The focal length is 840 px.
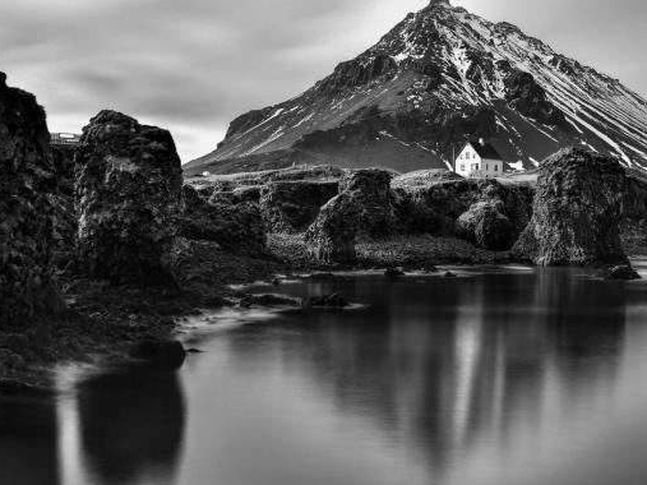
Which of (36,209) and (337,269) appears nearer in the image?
(36,209)

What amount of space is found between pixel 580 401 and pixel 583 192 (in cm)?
5475

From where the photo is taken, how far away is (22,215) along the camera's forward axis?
23.8 m

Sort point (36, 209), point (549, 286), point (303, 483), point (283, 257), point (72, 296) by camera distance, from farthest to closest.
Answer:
point (283, 257), point (549, 286), point (72, 296), point (36, 209), point (303, 483)

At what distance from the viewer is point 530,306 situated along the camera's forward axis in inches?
1757

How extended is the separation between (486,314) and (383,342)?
1102 centimetres

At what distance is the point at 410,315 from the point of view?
3962 cm

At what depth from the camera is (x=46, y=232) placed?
24.4 metres

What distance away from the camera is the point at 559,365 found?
89.5 feet

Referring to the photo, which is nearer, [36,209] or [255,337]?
[36,209]

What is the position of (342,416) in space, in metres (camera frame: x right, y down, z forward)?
(0.45, 4.06, 19.54)

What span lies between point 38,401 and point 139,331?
8949 millimetres

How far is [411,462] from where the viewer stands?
1548 centimetres

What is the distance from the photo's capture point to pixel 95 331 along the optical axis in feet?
84.6

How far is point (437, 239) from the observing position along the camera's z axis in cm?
7917

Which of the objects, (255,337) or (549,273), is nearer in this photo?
(255,337)

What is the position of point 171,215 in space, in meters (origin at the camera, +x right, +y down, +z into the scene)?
(-6.18, -1.12, 34.76)

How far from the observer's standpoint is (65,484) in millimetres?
14001

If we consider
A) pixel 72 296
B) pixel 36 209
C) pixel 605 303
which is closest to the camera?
pixel 36 209

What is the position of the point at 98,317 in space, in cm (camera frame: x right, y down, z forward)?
(-722, 241, 2755)

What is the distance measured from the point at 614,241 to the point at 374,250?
78.1 ft

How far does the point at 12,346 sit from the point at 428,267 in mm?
47792

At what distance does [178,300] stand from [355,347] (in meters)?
9.19
